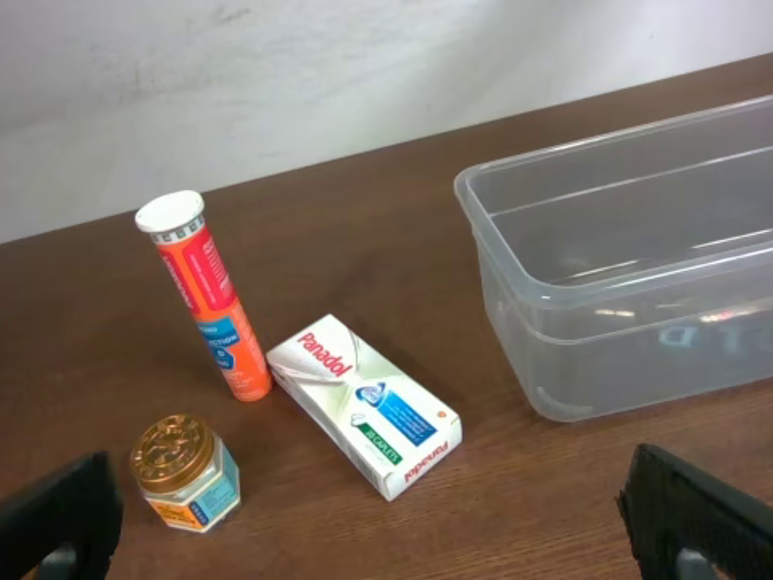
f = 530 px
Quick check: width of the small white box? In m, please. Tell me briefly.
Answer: Roughly 0.051 metres.
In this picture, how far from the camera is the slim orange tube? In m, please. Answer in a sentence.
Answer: It's 0.255 metres away.
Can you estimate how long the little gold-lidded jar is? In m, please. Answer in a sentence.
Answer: I make the little gold-lidded jar about 0.058 metres.
